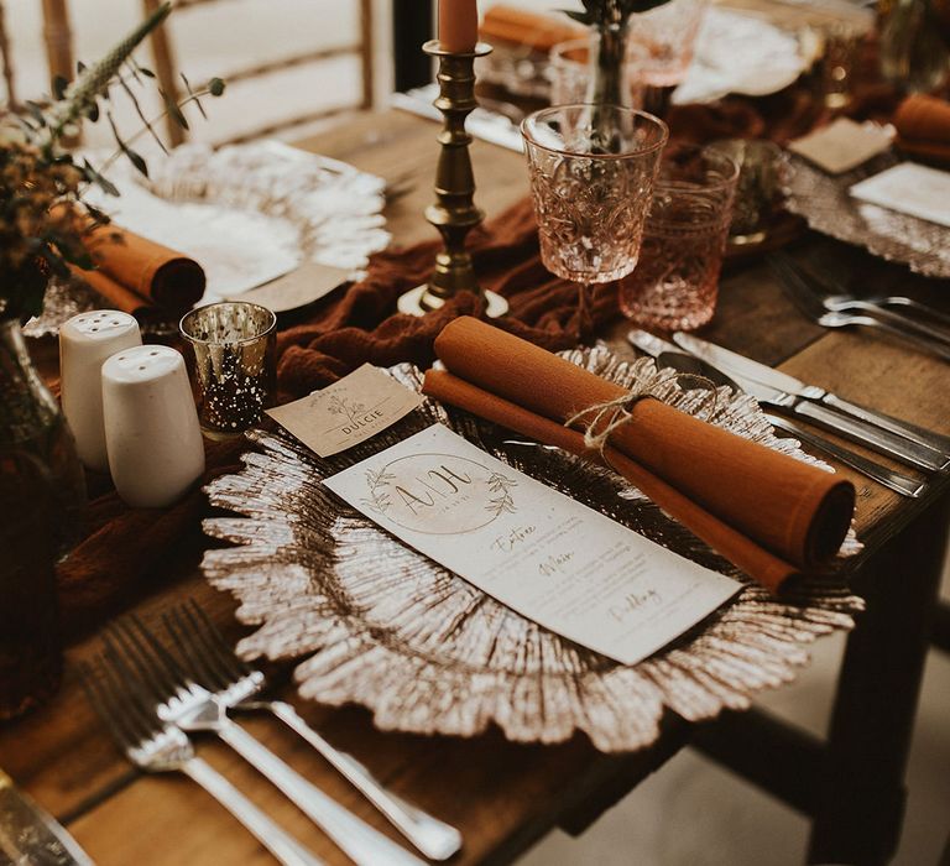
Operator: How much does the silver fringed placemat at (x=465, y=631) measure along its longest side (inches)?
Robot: 11.4 in
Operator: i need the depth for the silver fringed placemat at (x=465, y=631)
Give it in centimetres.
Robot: 75.5 cm
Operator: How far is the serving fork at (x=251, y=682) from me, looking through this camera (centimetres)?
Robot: 73.5 cm
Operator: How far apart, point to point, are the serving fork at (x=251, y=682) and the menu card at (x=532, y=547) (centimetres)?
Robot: 15.3 cm
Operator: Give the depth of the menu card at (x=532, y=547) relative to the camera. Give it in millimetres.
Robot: 804 mm
